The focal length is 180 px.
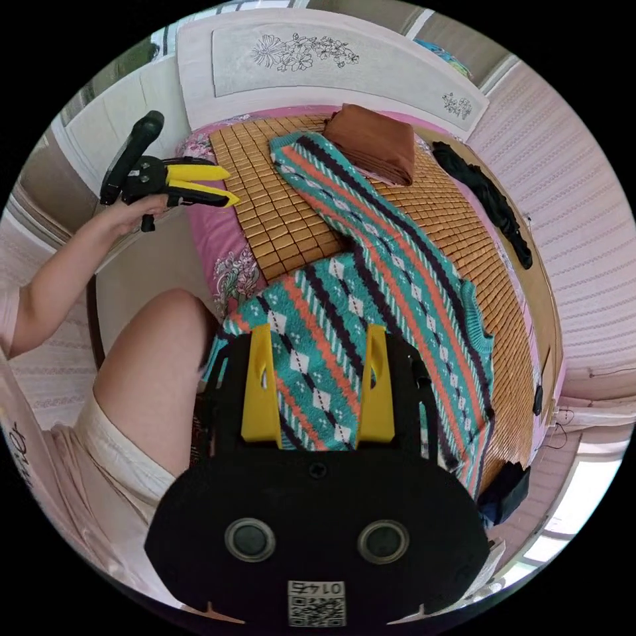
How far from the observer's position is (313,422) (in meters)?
0.283

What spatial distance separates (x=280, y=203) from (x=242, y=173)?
0.146m

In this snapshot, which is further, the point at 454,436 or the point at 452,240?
the point at 452,240

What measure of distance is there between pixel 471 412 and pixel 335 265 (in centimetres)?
48.9

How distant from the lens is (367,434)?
59 millimetres

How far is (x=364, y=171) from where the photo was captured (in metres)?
0.378

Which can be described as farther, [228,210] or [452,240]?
[452,240]

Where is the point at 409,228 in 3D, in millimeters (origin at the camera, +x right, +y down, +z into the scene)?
(211, -220, 360)

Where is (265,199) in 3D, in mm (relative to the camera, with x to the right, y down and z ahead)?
(-109, -264, 328)

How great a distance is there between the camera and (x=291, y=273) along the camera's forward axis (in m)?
0.293

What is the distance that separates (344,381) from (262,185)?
43.8cm

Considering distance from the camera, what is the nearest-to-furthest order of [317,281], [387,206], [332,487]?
[332,487], [317,281], [387,206]

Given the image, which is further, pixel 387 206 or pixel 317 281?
pixel 387 206

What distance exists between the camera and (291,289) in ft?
0.942

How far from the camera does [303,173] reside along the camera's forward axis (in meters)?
0.339

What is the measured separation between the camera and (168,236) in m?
0.763

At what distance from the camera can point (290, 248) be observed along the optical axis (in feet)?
1.052

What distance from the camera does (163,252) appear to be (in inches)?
29.70

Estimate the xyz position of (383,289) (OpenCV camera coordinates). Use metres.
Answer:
(0.121, -0.065, 0.325)

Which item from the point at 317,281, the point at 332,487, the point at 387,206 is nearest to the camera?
the point at 332,487

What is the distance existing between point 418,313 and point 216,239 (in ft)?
1.399

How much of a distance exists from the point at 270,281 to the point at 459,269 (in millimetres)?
486

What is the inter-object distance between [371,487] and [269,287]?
28.4cm
